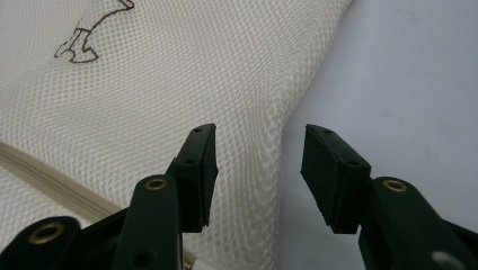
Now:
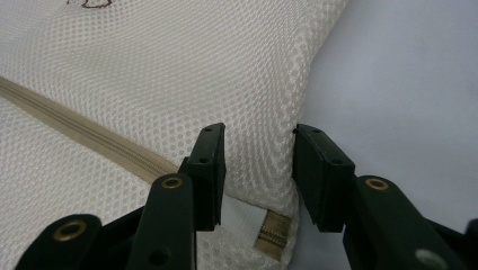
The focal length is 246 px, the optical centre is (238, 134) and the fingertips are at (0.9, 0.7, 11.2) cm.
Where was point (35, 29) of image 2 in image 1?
[21, 85]
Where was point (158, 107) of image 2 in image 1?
[140, 169]
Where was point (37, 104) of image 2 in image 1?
[18, 162]
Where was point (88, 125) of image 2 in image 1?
[70, 185]
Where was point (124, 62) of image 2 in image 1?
[109, 119]
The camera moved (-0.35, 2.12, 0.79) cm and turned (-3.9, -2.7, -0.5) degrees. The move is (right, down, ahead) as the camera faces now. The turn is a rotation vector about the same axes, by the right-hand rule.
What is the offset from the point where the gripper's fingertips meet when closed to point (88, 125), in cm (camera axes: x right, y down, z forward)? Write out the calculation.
Same point in image 1: (70, 185)
Lens distortion: small
With the camera's turn undone = (70, 185) rotated by (3.9, 2.7, 0.5) degrees = (88, 165)
Disparity in y = 165 − 125 = 40 px
Pixels from centre = 165 − 134 = 31 px
Depth = (focal length × move down − pixels from centre × move ahead) / disparity = (246 × 2.12 − 31 × 0.79) / 40 = (521.52 − 24.49) / 40 = 497.03 / 40 = 12.4 cm
Right of the camera = (x − centre x) × depth / focal length = (88 − 238) × 12.4 / 246 = -7.6 cm
Down from the camera = (y − centre y) × depth / focal length = (125 − 134) × 12.4 / 246 = -0.5 cm
From the fingertips = (right, down, depth) − fingertips = (-7.6, -0.5, 12.4) − (0.9, 0.7, 11.2) = (-8.5, -1.2, 1.2) cm
Between the fingers? no
